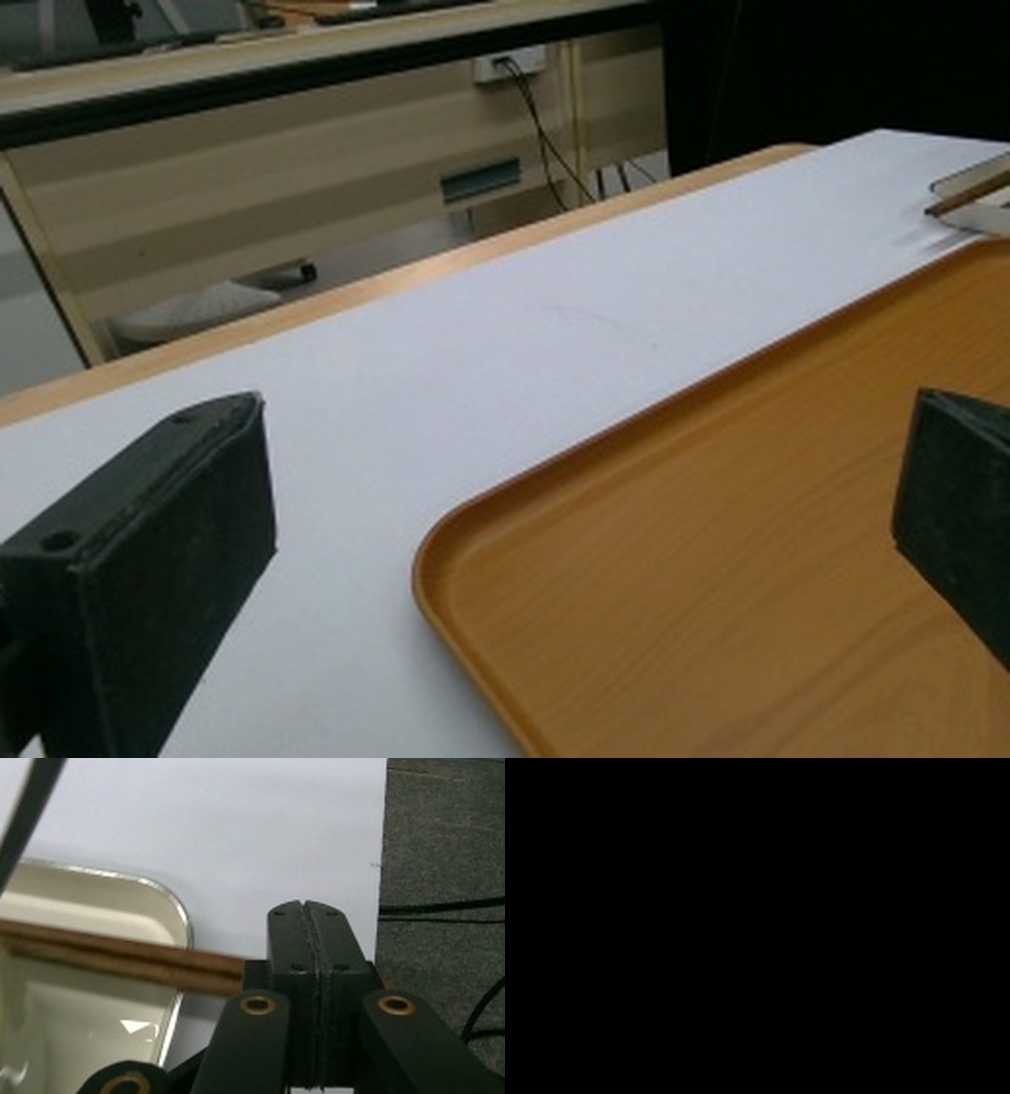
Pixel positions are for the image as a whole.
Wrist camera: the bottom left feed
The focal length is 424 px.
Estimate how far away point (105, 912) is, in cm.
16.9
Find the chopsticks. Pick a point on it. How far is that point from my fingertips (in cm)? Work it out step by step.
Where the fingertips would meet: at (300, 935), depth ≈ 11.2 cm
Chopsticks: at (115, 957), depth ≈ 14.6 cm
Forward = object depth − fingertip depth = 14.6 − 11.2 = 3.4 cm
Right of the fingertips ≈ -6.1 cm
Down from the fingertips ≈ 0.9 cm
Distance = √(forward² + right² + down²) = √(3.4² + (-6.1)² + 0.9²) = 7.0 cm
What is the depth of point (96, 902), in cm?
16.8
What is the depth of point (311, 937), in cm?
9.0
